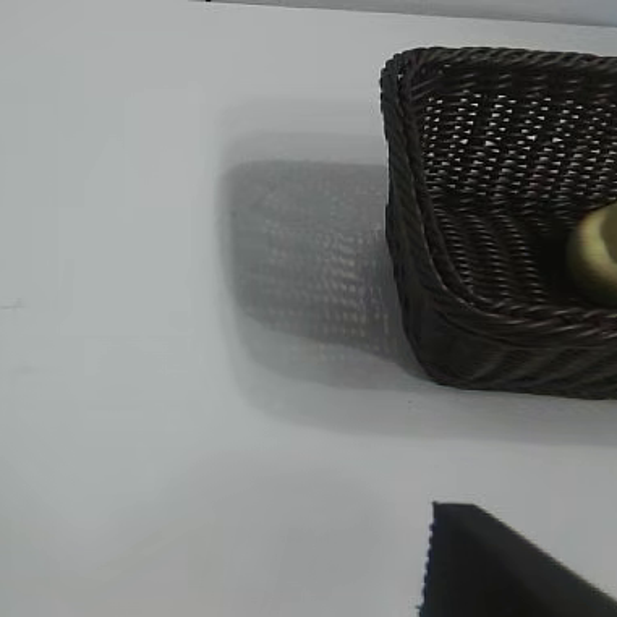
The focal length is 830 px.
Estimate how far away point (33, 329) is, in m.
0.448
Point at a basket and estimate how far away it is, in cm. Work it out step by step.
Location: (509, 141)
Edge pixels: (543, 52), (543, 392)
Span in pixels = 392 − 52 = 340 px
Real span ≈ 19.3 cm
Depth = focal length × real span / span in pixels = 830 × 19.3 / 340 = 47.1 cm
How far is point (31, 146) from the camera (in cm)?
54.0
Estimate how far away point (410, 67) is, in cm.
45.0
